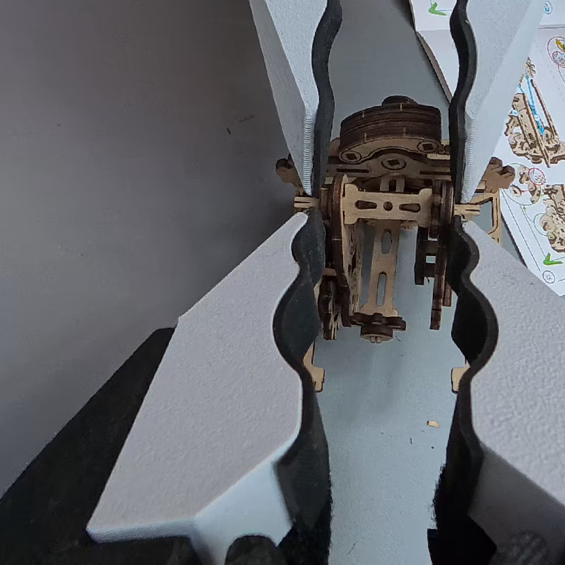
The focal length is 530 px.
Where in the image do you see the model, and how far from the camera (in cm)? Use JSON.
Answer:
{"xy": [380, 243], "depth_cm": 16.3}

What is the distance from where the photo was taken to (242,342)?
94 millimetres

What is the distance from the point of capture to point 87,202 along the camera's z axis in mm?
204

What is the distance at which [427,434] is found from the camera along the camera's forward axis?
19.1 centimetres

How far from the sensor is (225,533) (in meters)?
0.069

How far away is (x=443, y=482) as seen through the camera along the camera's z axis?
18.4 cm

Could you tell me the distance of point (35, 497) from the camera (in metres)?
0.075
